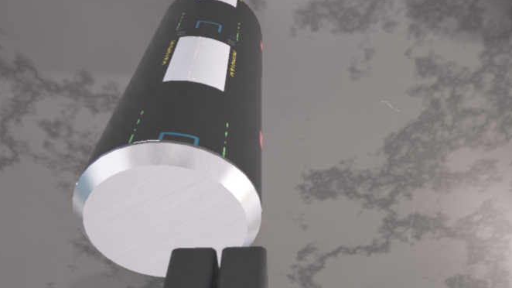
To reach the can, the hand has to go left.
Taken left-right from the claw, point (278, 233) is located 0.9 centimetres to the right.
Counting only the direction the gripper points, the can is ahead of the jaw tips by 2.9 centimetres.
